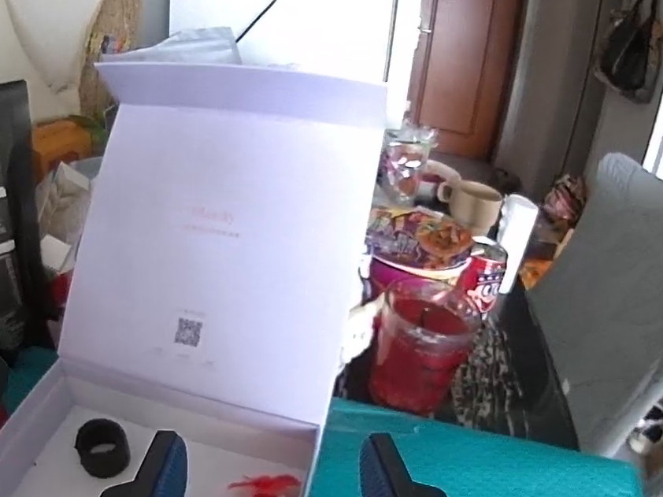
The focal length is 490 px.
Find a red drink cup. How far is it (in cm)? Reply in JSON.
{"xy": [422, 346], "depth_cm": 37.4}
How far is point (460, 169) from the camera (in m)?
3.335
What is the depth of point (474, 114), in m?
3.333
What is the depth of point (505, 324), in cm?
56.2
